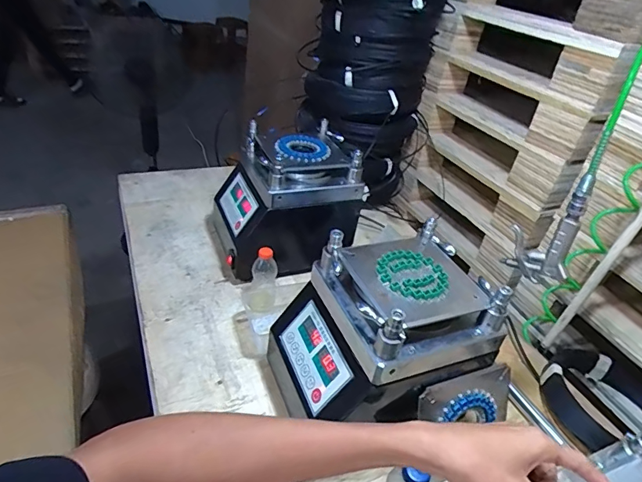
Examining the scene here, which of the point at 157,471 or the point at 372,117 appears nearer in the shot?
the point at 157,471

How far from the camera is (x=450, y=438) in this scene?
35.8cm

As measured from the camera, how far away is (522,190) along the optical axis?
3.550ft

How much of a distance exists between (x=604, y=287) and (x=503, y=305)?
0.560 metres

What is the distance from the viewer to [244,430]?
349 mm

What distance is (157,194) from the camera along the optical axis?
4.034 ft

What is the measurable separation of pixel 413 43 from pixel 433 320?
0.820 metres

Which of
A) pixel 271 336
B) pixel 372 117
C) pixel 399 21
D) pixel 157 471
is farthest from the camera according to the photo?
pixel 372 117

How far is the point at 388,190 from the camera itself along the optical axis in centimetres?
134.3

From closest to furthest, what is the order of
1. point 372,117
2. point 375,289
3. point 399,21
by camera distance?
point 375,289 → point 399,21 → point 372,117

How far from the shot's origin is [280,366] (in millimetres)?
826

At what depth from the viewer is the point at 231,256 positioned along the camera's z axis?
957 millimetres

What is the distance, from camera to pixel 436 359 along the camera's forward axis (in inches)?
23.44

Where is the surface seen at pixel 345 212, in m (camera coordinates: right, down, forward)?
(0.060, -0.069, 1.062)

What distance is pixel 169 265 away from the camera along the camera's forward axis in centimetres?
100.5

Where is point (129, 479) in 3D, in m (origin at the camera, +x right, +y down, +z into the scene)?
(-0.139, 0.173, 0.319)

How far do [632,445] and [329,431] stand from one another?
0.334 meters

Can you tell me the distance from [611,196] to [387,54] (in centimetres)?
59.5

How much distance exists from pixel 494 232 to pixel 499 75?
395mm

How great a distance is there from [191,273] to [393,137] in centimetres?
67.6

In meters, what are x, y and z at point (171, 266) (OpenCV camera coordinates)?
(-0.341, 0.058, 1.004)

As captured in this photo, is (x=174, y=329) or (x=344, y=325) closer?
(x=344, y=325)
